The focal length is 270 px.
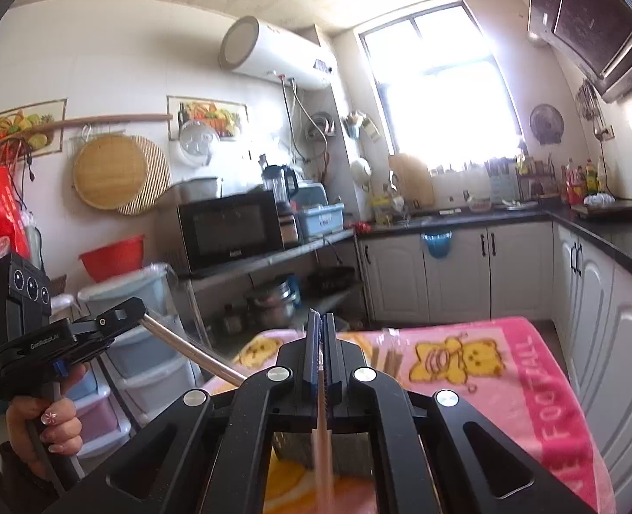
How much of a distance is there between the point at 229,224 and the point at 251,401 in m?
0.97

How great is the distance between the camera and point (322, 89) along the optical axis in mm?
1877

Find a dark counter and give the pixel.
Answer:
(604,231)

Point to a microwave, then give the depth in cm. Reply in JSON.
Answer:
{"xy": [231, 231], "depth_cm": 97.5}

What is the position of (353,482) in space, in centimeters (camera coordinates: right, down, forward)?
(5.1, 30.9, 26.4)

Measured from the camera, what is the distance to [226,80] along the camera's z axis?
1414mm

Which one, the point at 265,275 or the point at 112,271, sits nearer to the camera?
the point at 112,271

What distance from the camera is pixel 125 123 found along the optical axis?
93.3 centimetres

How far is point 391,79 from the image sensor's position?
1938mm

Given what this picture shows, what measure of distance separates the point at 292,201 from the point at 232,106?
0.77 m

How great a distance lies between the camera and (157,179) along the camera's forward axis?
1079 millimetres

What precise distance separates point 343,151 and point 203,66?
1223 mm

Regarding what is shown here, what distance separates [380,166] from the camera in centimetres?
209.5

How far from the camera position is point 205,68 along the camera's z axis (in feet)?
4.21

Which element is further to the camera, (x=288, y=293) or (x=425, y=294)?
(x=425, y=294)

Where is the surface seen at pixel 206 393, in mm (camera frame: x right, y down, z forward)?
(-33, 41, 68)

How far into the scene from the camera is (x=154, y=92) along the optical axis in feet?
3.41

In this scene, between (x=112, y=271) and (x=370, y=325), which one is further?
(x=370, y=325)

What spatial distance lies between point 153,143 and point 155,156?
0.233 feet
